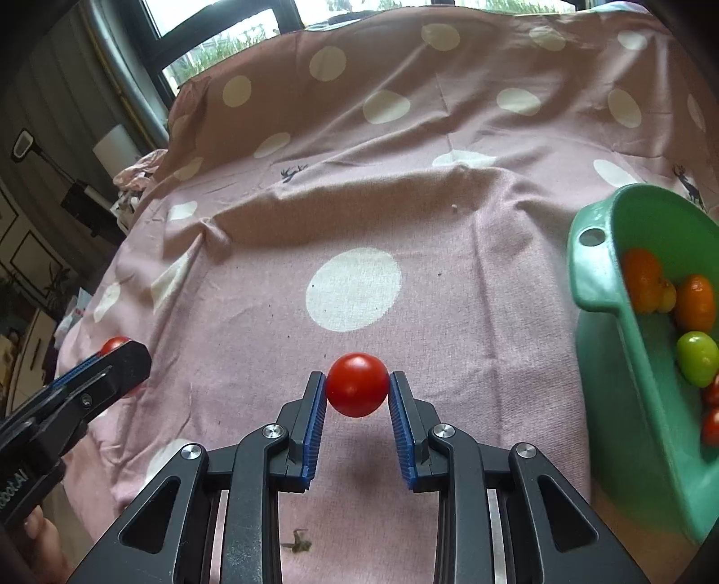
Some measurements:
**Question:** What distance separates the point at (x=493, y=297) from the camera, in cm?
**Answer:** The point at (x=493, y=297) sits 13.7cm from the camera.

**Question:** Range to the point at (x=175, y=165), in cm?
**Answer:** The distance from the camera to the point at (x=175, y=165) is 42.9cm.

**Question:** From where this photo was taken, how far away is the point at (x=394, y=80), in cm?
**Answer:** The point at (x=394, y=80) appears at a camera distance of 30.8cm.

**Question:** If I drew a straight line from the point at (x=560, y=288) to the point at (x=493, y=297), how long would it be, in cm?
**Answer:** The 3D distance between the point at (x=560, y=288) and the point at (x=493, y=297) comes to 3.9cm.

